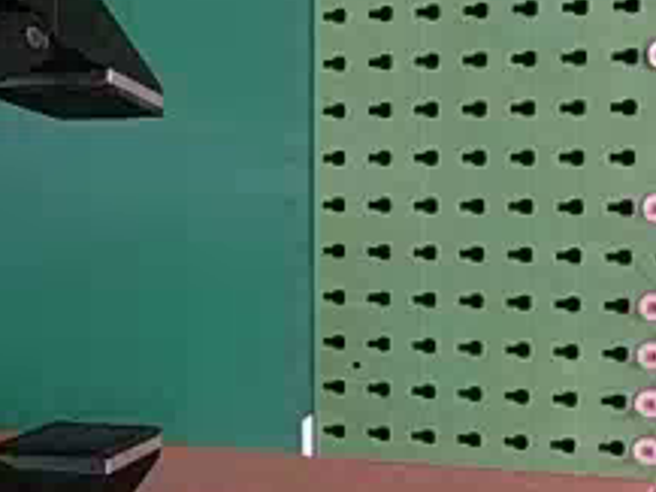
the surface at (648,267) camera range: 63.1 centimeters
the surface at (530,375) distance from lens: 67.9 centimeters
distance from camera to the surface at (648,366): 63.8 centimeters
the surface at (636,176) depth (from camera): 63.0 centimeters
